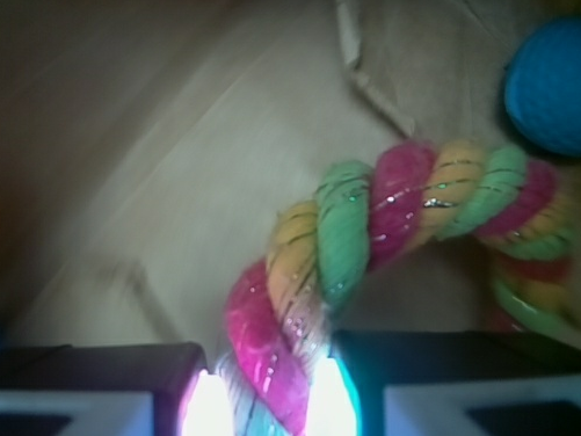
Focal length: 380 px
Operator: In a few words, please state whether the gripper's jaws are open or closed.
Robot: Open, with a gap between them
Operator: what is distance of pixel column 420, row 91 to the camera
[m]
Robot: 0.126 m
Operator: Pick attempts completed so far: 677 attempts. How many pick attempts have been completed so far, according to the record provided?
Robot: A total of 677 attempts have been completed so far.
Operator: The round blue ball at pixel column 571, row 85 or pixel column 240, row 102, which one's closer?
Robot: The round blue ball at pixel column 571, row 85
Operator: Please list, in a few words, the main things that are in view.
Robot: Multicoloured twisted rope, blue ball, gripper jaws, brownish surface
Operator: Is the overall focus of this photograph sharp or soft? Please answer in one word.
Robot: Soft
